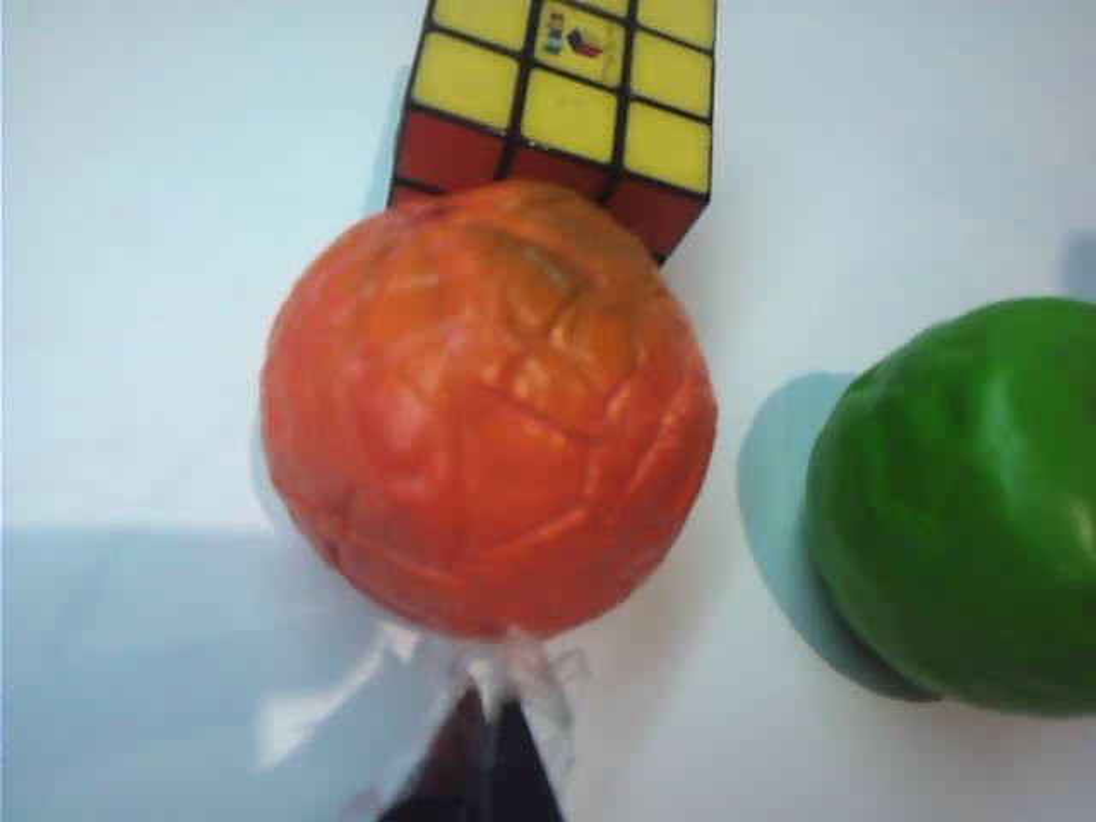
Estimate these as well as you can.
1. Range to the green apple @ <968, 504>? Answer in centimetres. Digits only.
13.1
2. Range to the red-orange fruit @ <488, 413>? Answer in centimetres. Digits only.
9.8
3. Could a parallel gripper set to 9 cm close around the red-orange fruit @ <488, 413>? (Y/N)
Y.
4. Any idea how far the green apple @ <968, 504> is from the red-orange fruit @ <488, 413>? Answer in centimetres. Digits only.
8.6
